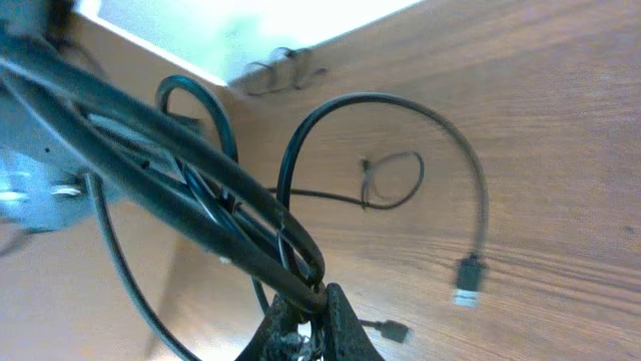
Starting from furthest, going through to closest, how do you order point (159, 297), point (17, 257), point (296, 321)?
point (159, 297) → point (17, 257) → point (296, 321)

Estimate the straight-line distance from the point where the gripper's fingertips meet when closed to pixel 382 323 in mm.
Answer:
359

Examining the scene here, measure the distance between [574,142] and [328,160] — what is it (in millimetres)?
346

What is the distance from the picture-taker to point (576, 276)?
0.29 metres

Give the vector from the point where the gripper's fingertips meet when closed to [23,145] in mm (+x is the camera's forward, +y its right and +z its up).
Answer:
(62, -143, 51)

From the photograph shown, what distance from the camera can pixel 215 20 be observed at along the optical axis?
703mm

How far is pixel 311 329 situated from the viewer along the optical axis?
70 millimetres

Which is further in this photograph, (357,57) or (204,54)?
(204,54)

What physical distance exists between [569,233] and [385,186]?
0.22 metres

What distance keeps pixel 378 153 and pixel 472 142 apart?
140 mm

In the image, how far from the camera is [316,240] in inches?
21.04

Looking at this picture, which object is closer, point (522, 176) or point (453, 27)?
point (522, 176)

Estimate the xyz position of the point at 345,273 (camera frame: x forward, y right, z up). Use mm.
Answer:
(475, 40, -136)

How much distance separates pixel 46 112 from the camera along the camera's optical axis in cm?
5.8

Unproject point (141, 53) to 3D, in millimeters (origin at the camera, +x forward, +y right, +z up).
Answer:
(851, -464, 333)

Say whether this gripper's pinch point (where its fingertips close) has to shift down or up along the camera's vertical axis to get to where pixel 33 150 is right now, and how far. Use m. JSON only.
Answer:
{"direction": "up", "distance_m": 0.049}

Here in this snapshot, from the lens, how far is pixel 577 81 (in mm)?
334

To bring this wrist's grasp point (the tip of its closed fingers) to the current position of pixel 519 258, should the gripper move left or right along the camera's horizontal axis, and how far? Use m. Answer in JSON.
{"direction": "right", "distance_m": 0.204}

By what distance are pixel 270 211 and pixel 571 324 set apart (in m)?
0.33

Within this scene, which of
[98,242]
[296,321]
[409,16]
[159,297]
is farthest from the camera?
[159,297]

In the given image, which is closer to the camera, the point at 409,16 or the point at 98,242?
the point at 409,16

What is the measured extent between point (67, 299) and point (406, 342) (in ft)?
2.56

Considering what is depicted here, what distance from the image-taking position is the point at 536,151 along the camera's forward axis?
343mm

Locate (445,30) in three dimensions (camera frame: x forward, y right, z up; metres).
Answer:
(0.472, 0.186, 0.218)

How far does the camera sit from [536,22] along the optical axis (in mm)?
382

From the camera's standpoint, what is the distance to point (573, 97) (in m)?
0.33

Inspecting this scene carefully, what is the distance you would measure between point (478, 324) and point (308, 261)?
323 mm
